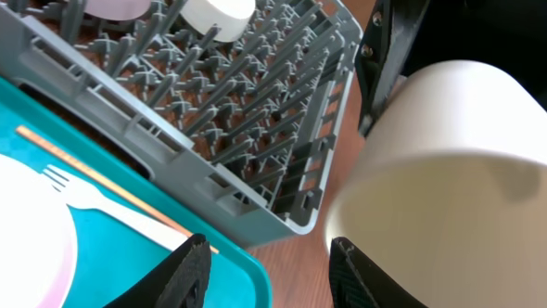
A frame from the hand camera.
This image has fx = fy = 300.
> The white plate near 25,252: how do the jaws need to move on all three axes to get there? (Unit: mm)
left 203, down 120 and forward 111
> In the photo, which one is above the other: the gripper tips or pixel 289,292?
the gripper tips
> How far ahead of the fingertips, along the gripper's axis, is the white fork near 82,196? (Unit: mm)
164
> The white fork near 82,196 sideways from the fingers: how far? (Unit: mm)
left 179
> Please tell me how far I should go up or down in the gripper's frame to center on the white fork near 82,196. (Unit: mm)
down 101
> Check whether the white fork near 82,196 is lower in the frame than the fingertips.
no
